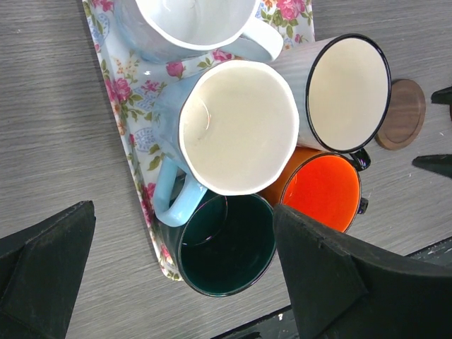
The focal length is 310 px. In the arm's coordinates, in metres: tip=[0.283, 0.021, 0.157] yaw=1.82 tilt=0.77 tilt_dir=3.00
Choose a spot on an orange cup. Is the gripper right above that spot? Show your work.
Orange cup: at (316, 186)
Going straight down, the gripper lands at: (134, 167)
Error right in the image: about 0.167 m
Error up in the image: about -0.023 m
Image right, in the arm's axes = (cos(yaw), sin(yaw)) = (cos(1.82), sin(1.82)) = (-0.247, 0.969)
Image up, in the arm's axes = (-sin(yaw), cos(yaw)) = (-0.969, -0.247)
Move = error right * image right + error up * image up = 0.167 * (-0.247, 0.969) + (-0.023) * (-0.969, -0.247) = (-0.019, 0.168) m
Target = tip + move = (0.283, 0.021) + (-0.019, 0.168) = (0.264, 0.189) m
Length of the move = sqrt((-0.019)^2 + 0.168^2) = 0.169 m
Lined up (within 0.02 m)? 0.169 >= 0.02, so no
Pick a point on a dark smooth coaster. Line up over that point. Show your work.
Dark smooth coaster: at (398, 131)
Going straight down, the gripper lands at: (134, 167)
Error right in the image: about 0.345 m
Error up in the image: about 0.026 m
Image right, in the arm's axes = (cos(yaw), sin(yaw)) = (cos(1.82), sin(1.82)) = (-0.247, 0.969)
Image up, in the arm's axes = (-sin(yaw), cos(yaw)) = (-0.969, -0.247)
Move = error right * image right + error up * image up = 0.345 * (-0.247, 0.969) + 0.026 * (-0.969, -0.247) = (-0.110, 0.328) m
Target = tip + move = (0.283, 0.021) + (-0.110, 0.328) = (0.173, 0.349) m
Length of the move = sqrt((-0.110)^2 + 0.328^2) = 0.346 m
Lined up before moving (within 0.02 m)? 0.346 >= 0.02, so no
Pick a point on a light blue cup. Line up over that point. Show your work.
Light blue cup: at (226, 113)
Going straight down, the gripper lands at: (134, 167)
Error right in the image: about 0.070 m
Error up in the image: about 0.046 m
Image right, in the arm's axes = (cos(yaw), sin(yaw)) = (cos(1.82), sin(1.82)) = (-0.247, 0.969)
Image up, in the arm's axes = (-sin(yaw), cos(yaw)) = (-0.969, -0.247)
Move = error right * image right + error up * image up = 0.070 * (-0.247, 0.969) + 0.046 * (-0.969, -0.247) = (-0.062, 0.056) m
Target = tip + move = (0.283, 0.021) + (-0.062, 0.056) = (0.221, 0.077) m
Length of the move = sqrt((-0.062)^2 + 0.056^2) = 0.084 m
Lined up before moving (within 0.02 m)? 0.084 >= 0.02, so no
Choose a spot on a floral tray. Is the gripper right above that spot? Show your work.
Floral tray: at (136, 78)
Going straight down, the gripper lands at: (134, 167)
Error right in the image: about 0.006 m
Error up in the image: about 0.078 m
Image right, in the arm's axes = (cos(yaw), sin(yaw)) = (cos(1.82), sin(1.82)) = (-0.247, 0.969)
Image up, in the arm's axes = (-sin(yaw), cos(yaw)) = (-0.969, -0.247)
Move = error right * image right + error up * image up = 0.006 * (-0.247, 0.969) + 0.078 * (-0.969, -0.247) = (-0.077, -0.013) m
Target = tip + move = (0.283, 0.021) + (-0.077, -0.013) = (0.206, 0.008) m
Length of the move = sqrt((-0.077)^2 + (-0.013)^2) = 0.078 m
Lined up (within 0.02 m)? 0.078 >= 0.02, so no
